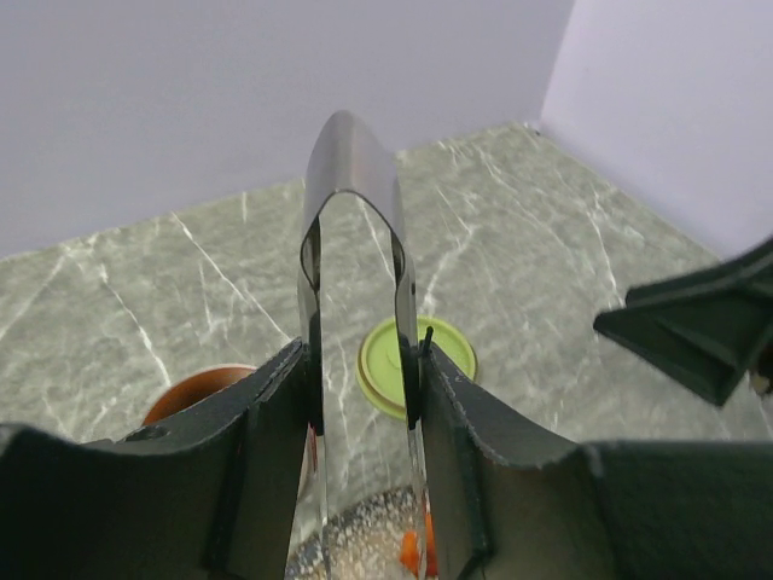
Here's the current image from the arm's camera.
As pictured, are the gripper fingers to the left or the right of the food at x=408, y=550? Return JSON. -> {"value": "left"}
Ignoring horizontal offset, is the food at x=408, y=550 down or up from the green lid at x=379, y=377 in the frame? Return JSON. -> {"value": "down"}
